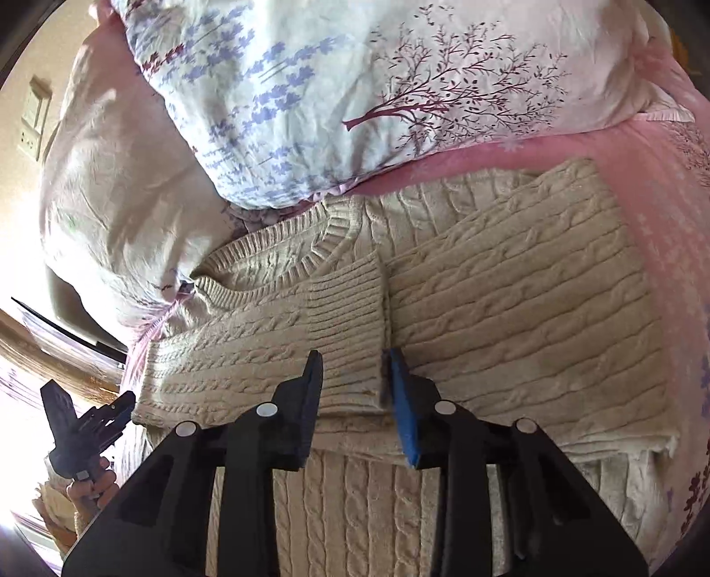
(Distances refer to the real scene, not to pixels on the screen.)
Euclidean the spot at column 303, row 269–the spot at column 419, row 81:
0.15m.
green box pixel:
No green box in view.
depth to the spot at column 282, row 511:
0.12m.
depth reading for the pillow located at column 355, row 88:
0.12m.
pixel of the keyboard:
Not in this picture.
